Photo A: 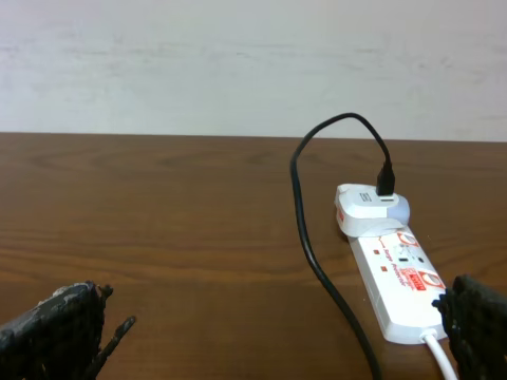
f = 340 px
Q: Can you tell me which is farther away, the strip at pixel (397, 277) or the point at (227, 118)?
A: the point at (227, 118)
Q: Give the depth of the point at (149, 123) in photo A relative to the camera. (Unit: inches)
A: 24.1 in
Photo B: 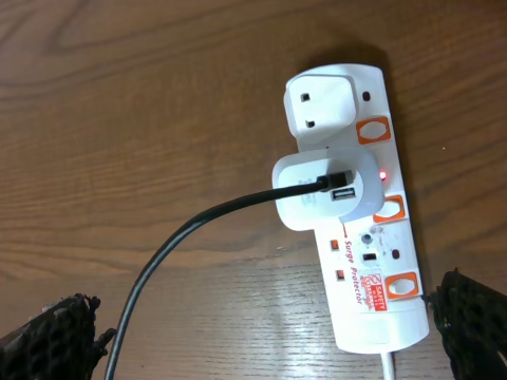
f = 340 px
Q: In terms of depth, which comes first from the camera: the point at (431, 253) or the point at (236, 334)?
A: the point at (431, 253)
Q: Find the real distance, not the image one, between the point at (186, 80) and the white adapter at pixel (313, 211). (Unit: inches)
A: 6.7 in
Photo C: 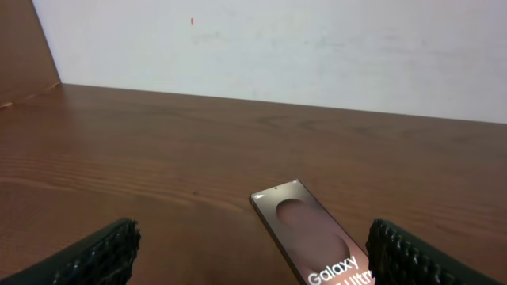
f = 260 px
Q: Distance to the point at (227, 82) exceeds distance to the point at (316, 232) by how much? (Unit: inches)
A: 12.5 in
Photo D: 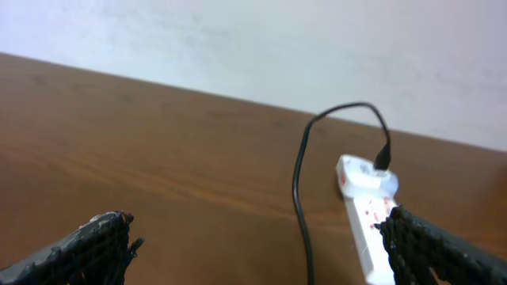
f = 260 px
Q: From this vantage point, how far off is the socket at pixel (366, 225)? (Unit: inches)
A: 11.8 in
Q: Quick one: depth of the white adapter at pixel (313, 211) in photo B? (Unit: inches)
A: 8.5 in
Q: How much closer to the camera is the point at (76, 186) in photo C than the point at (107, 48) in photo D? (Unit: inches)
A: 10.6 in
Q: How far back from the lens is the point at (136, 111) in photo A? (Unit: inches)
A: 23.7 in
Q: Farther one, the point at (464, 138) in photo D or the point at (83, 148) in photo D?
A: the point at (464, 138) in photo D
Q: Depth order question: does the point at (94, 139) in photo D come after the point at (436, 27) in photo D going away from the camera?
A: nope
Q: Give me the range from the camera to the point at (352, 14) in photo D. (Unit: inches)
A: 20.0 in
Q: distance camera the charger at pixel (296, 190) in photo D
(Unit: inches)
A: 14.5 in
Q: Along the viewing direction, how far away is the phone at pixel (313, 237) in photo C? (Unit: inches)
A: 11.2 in
